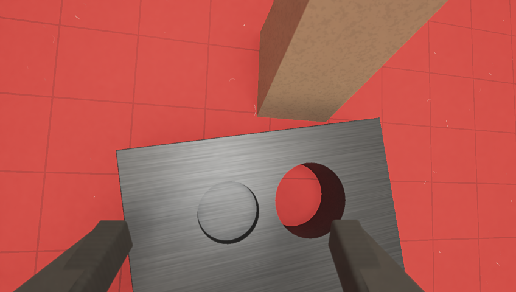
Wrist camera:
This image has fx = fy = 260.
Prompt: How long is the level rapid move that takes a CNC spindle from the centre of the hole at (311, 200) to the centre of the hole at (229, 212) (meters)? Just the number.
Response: 0.047

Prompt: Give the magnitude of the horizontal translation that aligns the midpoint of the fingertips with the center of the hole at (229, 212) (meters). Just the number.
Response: 0.004

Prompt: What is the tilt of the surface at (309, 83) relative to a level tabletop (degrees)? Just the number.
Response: 73

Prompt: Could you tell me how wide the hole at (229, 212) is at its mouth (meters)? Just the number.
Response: 0.033

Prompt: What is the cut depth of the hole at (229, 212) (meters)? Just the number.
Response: 0.007

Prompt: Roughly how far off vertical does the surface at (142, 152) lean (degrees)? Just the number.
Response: 90

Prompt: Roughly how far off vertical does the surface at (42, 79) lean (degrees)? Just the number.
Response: 90

